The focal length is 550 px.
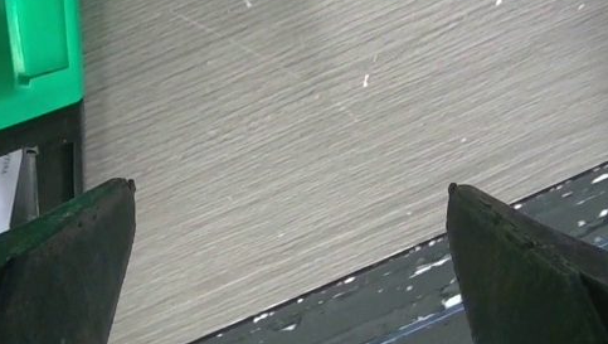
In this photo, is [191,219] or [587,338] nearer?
[587,338]

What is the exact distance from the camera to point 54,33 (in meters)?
0.195

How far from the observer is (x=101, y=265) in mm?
124

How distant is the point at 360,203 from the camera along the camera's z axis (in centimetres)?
31.2

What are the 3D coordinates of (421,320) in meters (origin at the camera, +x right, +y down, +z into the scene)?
(0.077, 0.097, 0.369)

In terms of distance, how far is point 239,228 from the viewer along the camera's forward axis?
30.2 centimetres

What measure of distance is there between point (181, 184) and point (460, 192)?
0.571ft

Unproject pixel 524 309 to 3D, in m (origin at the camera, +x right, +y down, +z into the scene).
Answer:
(0.040, 0.025, 0.101)

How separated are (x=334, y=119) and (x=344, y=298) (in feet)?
0.401

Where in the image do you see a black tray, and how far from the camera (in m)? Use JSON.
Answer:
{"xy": [52, 166], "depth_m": 0.218}

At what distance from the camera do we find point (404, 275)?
346mm

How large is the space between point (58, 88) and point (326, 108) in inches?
5.06

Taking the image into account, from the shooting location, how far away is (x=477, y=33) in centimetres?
27.6

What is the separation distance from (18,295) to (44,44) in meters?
0.134

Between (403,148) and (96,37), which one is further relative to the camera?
(403,148)

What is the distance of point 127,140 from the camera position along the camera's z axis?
262mm

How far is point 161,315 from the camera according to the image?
319 mm

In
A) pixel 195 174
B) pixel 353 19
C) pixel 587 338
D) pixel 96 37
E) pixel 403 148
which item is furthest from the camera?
pixel 403 148
